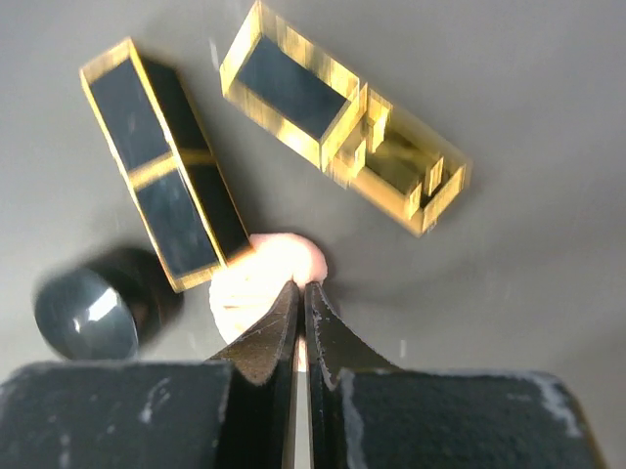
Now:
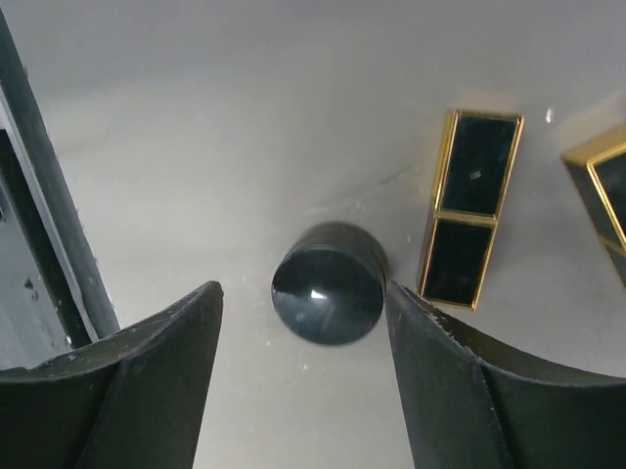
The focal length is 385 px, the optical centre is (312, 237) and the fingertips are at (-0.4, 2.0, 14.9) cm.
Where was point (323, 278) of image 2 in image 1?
[69, 306]
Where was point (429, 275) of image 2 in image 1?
[162, 252]
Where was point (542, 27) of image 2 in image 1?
out of view
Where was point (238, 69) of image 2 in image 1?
out of view
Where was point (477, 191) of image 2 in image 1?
[143, 137]
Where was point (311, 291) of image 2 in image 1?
[74, 323]
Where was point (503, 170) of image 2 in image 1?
[150, 104]
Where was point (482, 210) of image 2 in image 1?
[158, 153]
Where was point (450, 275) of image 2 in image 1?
[179, 240]
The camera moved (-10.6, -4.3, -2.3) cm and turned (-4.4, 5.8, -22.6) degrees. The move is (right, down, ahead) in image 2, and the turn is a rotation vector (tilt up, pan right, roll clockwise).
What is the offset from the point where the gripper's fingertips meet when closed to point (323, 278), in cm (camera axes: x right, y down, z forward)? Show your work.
Same point in image 1: (69, 306)
Lens distortion: small
Corrected for the turn = (69, 306) rotated by (4.4, -5.8, 22.6) degrees = (9, 167)
Parallax in x = 9 - 323 = -314 px
Pixels from centre = 9 - 312 = -303 px
Depth = (focal length · move right - pixels from centre · move ahead) / parallax = (385 · (-10.6) - (-303) · (-2.3)) / (-314) = (-4081 - 696.9) / (-314) = -4777.9 / (-314) = 15.2 cm
Right of the camera = (x - centre x) · depth / focal length = (323 - 312) · 15.2 / 385 = 0.4 cm
Down from the camera = (y - centre y) · depth / focal length = (278 - 237) · 15.2 / 385 = 1.6 cm
Offset = (right, down, depth) - fingertips = (0.4, 1.6, 15.2) - (-0.4, 2.0, 14.9) = (0.8, -0.4, 0.3) cm
Is that point where the fingertips would close? yes
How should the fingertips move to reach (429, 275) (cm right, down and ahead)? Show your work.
Same point in image 1: (162, 252)
Lens distortion: small
Corrected for the turn = (162, 252) rotated by (4.4, -5.8, 22.6) degrees = (127, 153)
Parallax in x = 127 - 429 = -302 px
Pixels from centre = 127 - 312 = -185 px
Depth = (focal length · move right - pixels from centre · move ahead) / parallax = (385 · (-10.6) - (-185) · (-2.3)) / (-302) = (-4081 - 425.5) / (-302) = -4506.5 / (-302) = 14.9 cm
Right of the camera = (x - centre x) · depth / focal length = (429 - 312) · 14.9 / 385 = 4.5 cm
Down from the camera = (y - centre y) · depth / focal length = (275 - 237) · 14.9 / 385 = 1.5 cm
Offset = (right, down, depth) - fingertips = (4.5, 1.5, 14.9) - (-0.4, 2.0, 14.9) = (4.9, -0.5, 0.0) cm
Is that point where the fingertips would close? maybe
